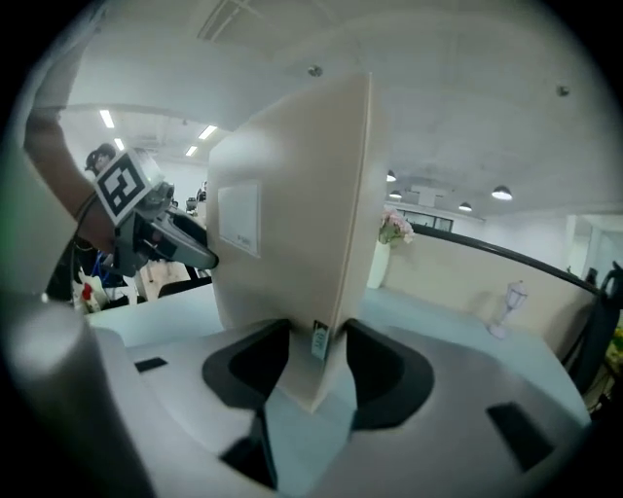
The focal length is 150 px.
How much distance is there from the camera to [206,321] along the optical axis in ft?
0.846

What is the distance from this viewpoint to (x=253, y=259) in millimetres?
120

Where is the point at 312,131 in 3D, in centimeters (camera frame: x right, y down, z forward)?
(-0.4, -7.2, 7.9)

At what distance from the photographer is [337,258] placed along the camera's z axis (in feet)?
0.267

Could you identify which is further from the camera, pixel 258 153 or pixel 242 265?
pixel 242 265

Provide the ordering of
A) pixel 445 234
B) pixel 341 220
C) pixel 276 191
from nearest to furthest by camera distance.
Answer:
pixel 341 220
pixel 276 191
pixel 445 234

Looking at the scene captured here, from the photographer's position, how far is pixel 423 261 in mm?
459

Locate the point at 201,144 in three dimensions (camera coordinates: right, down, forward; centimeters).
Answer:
(-377.7, -328.2, 340.2)

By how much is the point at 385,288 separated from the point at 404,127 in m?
4.040

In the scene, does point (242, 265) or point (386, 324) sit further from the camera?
point (386, 324)

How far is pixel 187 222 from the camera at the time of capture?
0.184 meters

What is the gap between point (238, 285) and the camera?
0.457ft

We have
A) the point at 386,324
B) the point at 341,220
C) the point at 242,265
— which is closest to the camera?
the point at 341,220

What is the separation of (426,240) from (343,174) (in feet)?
1.722

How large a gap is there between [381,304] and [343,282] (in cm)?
42.4

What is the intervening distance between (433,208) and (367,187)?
7.402 meters

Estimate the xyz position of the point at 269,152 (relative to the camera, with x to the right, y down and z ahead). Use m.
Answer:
(-0.039, -0.073, 0.100)

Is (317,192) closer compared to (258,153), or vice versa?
(317,192)

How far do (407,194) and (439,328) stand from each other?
6.644 meters

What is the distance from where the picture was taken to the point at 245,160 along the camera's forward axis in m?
0.113

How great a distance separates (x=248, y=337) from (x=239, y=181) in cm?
12.6

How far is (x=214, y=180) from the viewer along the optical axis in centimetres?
14.4

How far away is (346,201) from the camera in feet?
0.244

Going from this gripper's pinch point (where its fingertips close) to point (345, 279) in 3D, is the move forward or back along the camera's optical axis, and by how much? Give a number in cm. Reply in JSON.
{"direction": "back", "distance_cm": 2.5}

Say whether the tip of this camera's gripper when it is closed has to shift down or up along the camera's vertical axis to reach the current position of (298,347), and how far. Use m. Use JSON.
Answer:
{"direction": "down", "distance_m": 0.032}

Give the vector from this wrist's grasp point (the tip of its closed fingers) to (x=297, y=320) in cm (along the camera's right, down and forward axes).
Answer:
(-0.9, 0.4, -0.3)

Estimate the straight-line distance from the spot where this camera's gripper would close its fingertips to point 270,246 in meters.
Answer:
0.060
